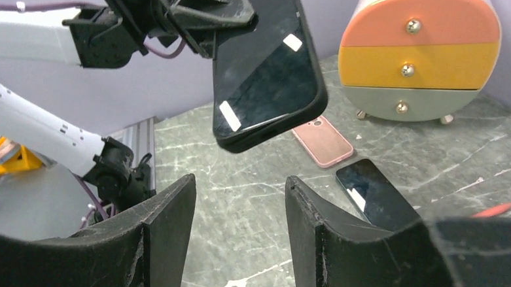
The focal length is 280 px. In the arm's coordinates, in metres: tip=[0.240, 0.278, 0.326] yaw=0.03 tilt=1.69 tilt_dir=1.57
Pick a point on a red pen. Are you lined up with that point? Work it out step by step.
Red pen: pixel (502, 208)
Where the gripper would land if lowered vertically: below the picture
Gap right in the picture ≈ 0.297 m
Gap up in the picture ≈ 0.137 m
Picture right, in the arm's axes = (cos(yaw), sin(yaw)) = (cos(0.03), sin(0.03)) = (1.000, 0.030)
Picture up, in the arm's axes = (-sin(yaw), cos(yaw)) = (-0.030, 1.000)
Move = gap right × picture right + gap up × picture up = 0.297 × (1.000, 0.030) + 0.137 × (-0.030, 1.000) = (0.293, 0.146) m
Goal = tip + move = (0.240, 0.278) + (0.293, 0.146) = (0.533, 0.424) m
Length of the move = √(0.293² + 0.146²) = 0.327 m
Lined up (within 0.02 m)? 0.327 ≥ 0.02, so no
